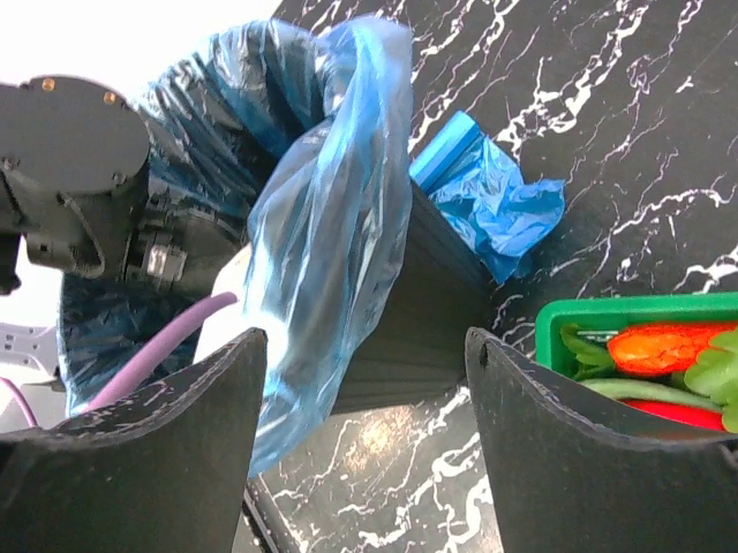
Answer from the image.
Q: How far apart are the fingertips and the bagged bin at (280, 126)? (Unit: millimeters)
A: 185
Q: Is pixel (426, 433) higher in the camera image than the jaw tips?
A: no
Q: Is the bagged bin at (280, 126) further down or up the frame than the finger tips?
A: up
